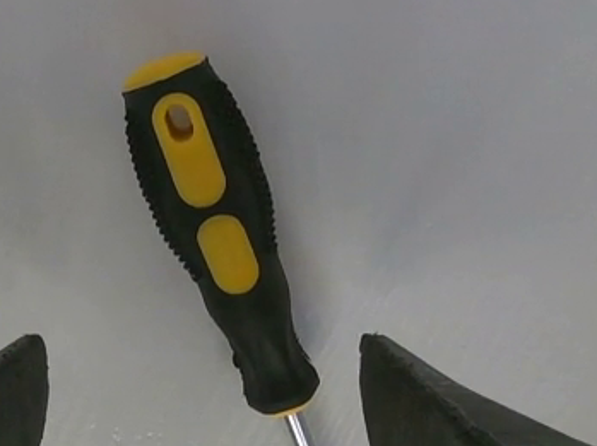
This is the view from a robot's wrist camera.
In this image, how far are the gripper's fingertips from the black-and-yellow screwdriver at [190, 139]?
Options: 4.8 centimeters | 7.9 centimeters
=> 4.8 centimeters
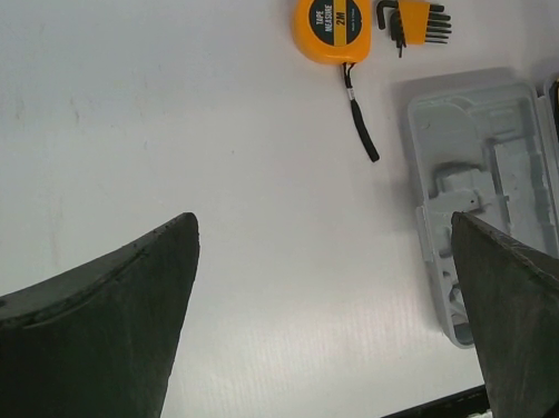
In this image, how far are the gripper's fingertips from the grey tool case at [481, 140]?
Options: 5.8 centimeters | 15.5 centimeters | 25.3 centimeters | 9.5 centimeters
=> 25.3 centimeters
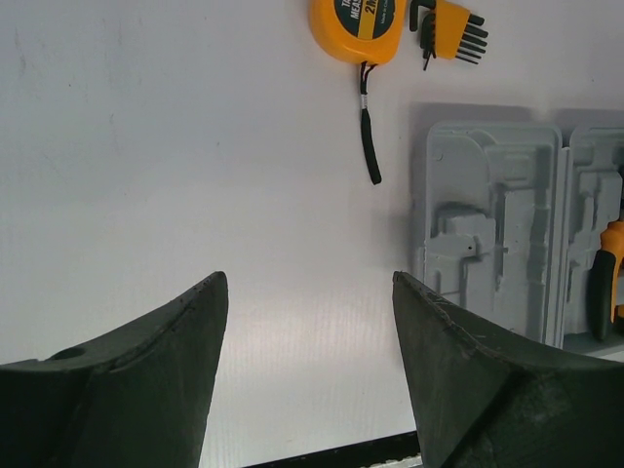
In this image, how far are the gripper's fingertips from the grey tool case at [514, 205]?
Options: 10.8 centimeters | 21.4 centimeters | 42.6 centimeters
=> 21.4 centimeters
